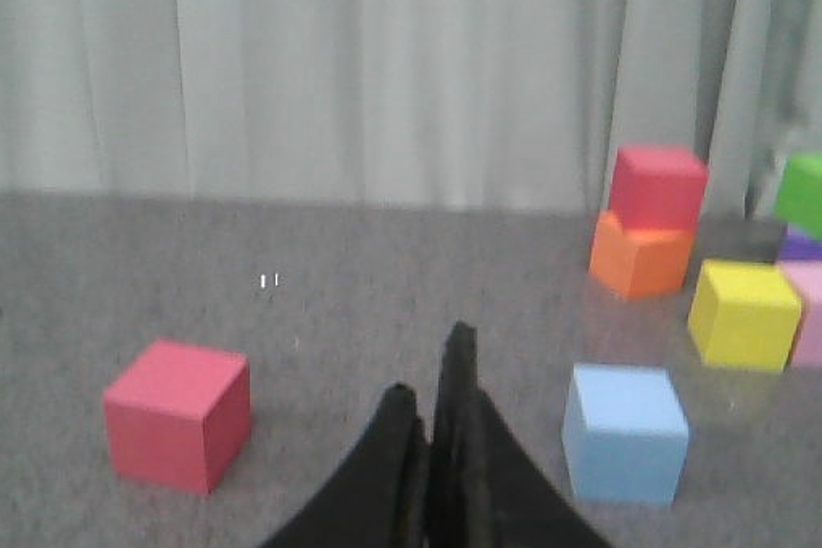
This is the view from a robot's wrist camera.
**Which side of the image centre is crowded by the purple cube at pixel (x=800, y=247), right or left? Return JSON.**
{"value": "right"}

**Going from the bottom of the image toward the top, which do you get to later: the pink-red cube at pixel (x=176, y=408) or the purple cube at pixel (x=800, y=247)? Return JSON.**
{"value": "the purple cube"}

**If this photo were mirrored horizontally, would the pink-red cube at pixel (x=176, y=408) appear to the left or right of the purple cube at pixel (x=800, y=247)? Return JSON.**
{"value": "right"}

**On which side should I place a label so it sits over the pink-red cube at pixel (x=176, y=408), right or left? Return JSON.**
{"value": "left"}

